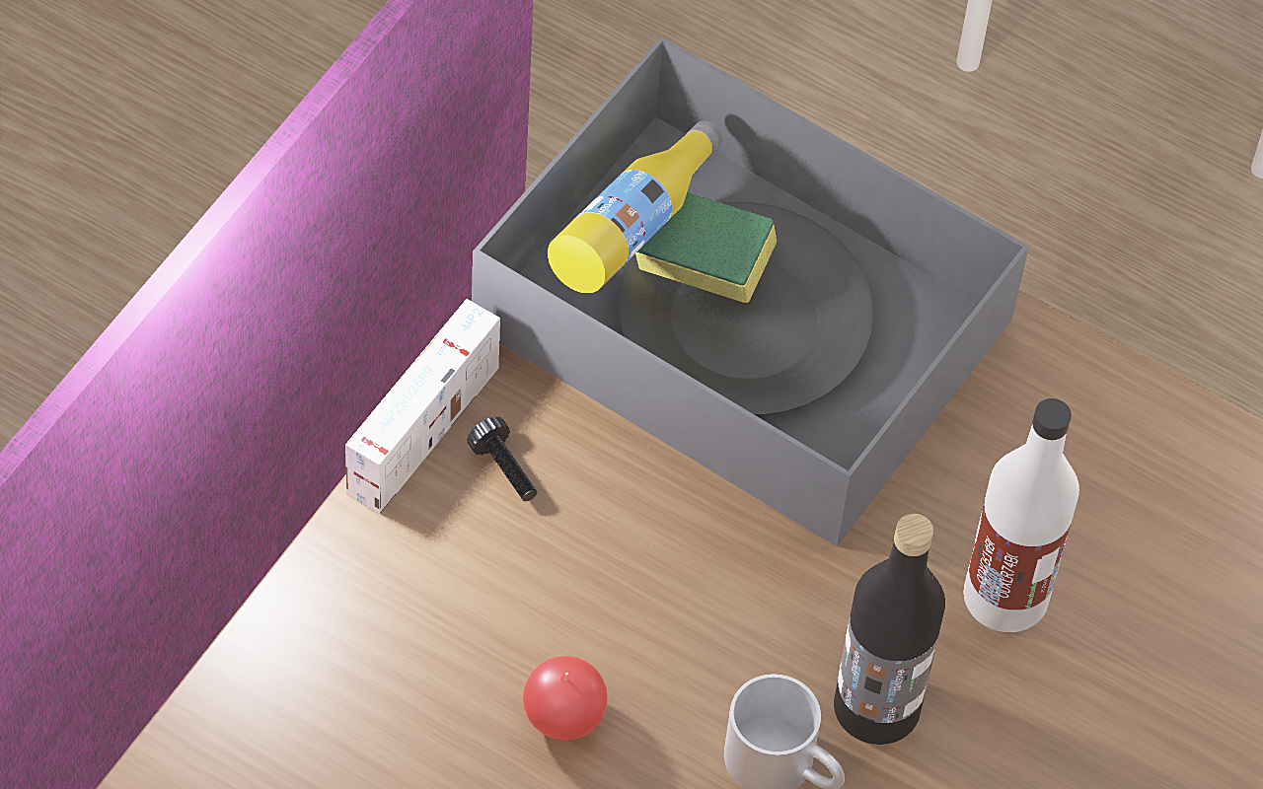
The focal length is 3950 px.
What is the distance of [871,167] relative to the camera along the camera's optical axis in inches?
141.80

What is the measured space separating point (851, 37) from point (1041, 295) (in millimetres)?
430

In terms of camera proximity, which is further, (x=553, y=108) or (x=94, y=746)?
(x=553, y=108)

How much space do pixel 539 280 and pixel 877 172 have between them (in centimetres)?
32.8

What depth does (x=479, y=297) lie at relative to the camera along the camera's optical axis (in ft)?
11.724

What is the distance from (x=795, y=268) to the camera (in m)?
3.661

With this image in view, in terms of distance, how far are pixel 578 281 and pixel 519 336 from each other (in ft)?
0.318

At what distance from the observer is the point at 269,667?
134.67 inches

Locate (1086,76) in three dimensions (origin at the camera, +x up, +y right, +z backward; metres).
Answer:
(0.388, 0.556, -4.822)

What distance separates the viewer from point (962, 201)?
4712 mm

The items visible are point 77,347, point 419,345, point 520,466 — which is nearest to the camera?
point 520,466

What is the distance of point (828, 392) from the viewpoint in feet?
11.716

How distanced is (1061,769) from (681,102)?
74.6cm

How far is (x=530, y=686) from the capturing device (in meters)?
3.363

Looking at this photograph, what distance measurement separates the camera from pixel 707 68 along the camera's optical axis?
3644 mm

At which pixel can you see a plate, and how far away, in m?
[766,333], 3.623 m

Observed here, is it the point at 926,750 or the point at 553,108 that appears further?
the point at 553,108

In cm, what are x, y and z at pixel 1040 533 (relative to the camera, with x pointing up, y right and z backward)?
(-11.7, 34.5, -333.0)
